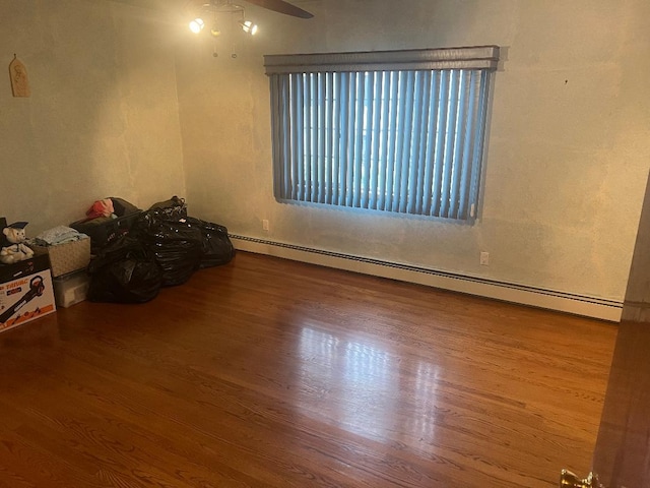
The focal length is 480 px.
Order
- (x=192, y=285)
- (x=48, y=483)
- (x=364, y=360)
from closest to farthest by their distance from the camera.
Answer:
(x=48, y=483) < (x=364, y=360) < (x=192, y=285)

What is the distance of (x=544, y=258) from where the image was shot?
3656mm

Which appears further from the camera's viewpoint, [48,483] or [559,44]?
[559,44]

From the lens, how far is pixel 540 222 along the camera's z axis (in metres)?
3.61

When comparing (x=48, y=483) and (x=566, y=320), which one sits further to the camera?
(x=566, y=320)

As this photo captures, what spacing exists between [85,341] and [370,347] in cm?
192

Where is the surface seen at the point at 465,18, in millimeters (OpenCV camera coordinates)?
(1031, -1650, 3498)

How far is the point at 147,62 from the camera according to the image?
4.62 metres

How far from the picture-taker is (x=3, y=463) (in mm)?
2158

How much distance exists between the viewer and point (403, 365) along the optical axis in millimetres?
2959

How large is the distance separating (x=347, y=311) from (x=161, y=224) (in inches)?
73.0

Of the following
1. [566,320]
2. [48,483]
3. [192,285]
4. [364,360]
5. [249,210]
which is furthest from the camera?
[249,210]

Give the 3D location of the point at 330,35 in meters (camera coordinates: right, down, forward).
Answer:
(0.05, -1.76, 4.02)

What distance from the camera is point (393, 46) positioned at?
3.79m

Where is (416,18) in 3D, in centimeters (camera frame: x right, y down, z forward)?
(71, -173, 366)

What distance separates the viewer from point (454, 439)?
2.32 metres

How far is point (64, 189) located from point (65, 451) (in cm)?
252

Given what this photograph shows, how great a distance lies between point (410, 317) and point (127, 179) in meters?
2.98

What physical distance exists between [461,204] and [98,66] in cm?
334

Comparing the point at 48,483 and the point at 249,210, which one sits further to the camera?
the point at 249,210

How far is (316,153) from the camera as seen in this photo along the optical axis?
438 centimetres

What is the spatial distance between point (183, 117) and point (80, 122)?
1149mm

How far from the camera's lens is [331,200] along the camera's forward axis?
174 inches
